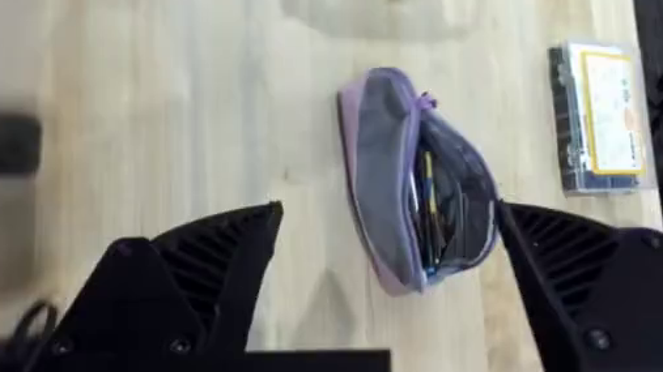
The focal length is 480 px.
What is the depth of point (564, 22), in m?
0.646
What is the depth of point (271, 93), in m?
0.468
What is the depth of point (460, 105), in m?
0.557
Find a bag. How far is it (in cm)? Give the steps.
Position in the image: (421, 257)
Endpoints: (369, 72), (455, 272)
Apparent size = sqrt((455 - 369)**2 + (272 - 72)**2) = 218 px
Physical size ~ 21.4 cm
Depth = focal length * physical size / apparent size = 480 * 21.4 / 218 = 47.1 cm
